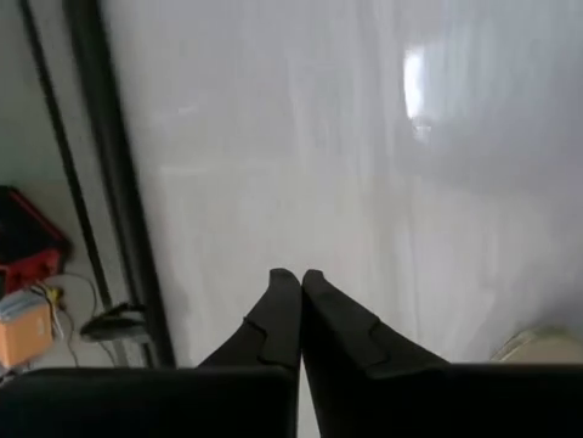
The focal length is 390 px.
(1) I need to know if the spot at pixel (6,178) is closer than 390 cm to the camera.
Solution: Yes.
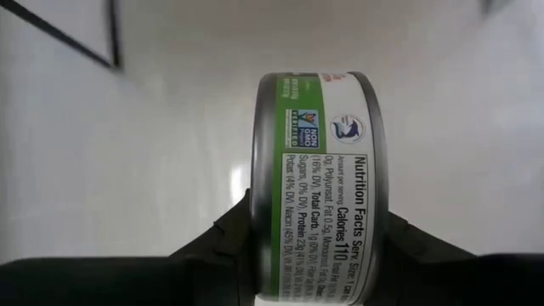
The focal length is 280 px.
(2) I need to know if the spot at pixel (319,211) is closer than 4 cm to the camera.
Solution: No.
